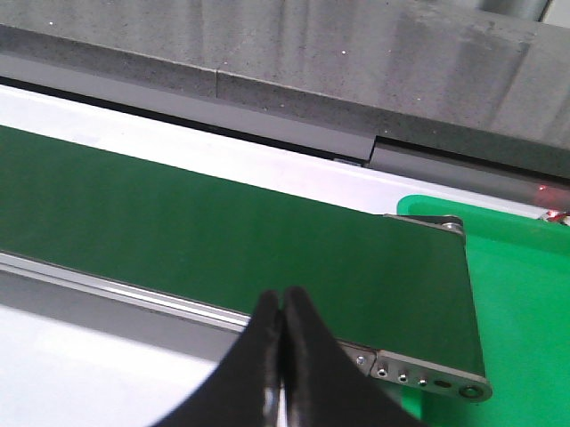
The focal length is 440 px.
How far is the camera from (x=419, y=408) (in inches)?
12.56

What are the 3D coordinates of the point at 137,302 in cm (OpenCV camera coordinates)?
(-10.6, 7.3, 32.4)

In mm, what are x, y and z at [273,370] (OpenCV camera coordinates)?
(-1, 31, 80)

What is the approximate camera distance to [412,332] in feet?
1.055

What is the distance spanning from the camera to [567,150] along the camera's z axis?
52.7cm

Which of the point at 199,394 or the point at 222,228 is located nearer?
the point at 199,394

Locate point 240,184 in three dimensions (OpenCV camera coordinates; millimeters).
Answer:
(-40, -18, 429)

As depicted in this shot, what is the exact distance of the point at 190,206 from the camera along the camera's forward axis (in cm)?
39.5

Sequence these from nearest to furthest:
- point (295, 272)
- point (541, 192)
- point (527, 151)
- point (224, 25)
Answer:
point (295, 272) → point (527, 151) → point (541, 192) → point (224, 25)

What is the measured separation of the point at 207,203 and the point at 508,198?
423 millimetres

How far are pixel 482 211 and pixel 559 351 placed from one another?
0.168m

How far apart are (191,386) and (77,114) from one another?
0.430 metres

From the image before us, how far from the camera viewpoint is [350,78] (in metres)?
0.600

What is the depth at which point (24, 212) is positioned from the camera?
0.363 metres

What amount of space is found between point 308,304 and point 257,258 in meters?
0.259

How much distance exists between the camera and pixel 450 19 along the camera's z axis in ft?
2.933

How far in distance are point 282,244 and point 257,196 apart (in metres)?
0.066

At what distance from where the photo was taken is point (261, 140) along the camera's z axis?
0.621 m

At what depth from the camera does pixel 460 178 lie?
597 millimetres

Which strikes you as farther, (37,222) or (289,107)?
(289,107)

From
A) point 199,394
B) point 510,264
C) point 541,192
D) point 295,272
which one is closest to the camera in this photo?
point 199,394

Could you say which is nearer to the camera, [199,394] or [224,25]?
[199,394]

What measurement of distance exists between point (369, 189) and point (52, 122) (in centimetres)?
42.6
